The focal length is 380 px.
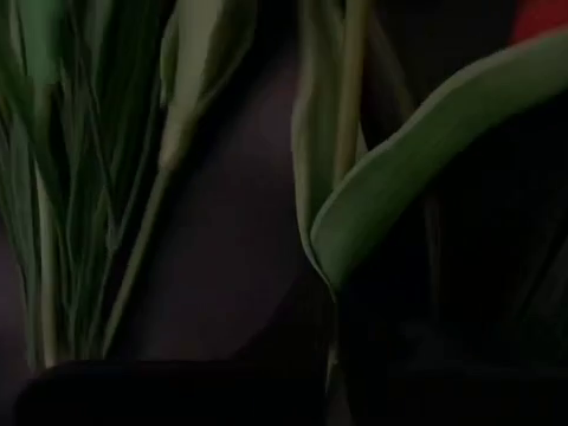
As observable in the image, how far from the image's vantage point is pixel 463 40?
0.101 meters

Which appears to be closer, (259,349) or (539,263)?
(259,349)

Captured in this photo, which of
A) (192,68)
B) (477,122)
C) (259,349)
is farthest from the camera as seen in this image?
(192,68)

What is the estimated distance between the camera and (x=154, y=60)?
12.8 centimetres

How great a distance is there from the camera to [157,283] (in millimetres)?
138

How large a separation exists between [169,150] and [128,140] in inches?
0.67

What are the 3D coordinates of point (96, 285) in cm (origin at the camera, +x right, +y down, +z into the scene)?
(-6.8, 2.7, 14.1)

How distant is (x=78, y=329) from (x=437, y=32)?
156 mm

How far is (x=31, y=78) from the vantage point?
0.134 m

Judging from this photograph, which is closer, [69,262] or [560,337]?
[560,337]

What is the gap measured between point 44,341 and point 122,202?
6.4 cm

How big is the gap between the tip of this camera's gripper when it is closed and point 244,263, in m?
0.034

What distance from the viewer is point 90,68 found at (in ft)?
0.423

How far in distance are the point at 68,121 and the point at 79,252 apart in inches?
1.82

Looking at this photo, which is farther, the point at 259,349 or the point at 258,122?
the point at 258,122

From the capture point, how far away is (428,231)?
0.103m

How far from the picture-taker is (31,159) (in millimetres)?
139

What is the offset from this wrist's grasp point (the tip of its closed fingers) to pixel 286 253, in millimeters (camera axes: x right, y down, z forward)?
(-13, -6, 15)

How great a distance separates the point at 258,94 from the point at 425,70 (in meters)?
0.050

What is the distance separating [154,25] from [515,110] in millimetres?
110

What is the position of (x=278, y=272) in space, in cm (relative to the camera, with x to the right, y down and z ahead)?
(-0.2, 2.0, 12.5)

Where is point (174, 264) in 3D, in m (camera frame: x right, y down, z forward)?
(-0.038, 0.018, 0.135)

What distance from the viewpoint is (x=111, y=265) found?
13.9cm

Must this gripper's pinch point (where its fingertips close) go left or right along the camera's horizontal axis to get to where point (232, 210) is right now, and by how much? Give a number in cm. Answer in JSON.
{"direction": "left", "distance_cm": 3.1}

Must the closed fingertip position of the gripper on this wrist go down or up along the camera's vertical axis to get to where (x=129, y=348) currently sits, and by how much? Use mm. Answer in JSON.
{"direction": "down", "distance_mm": 31}

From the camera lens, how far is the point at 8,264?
6.16 inches

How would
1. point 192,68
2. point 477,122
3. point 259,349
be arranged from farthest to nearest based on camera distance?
point 192,68 → point 477,122 → point 259,349
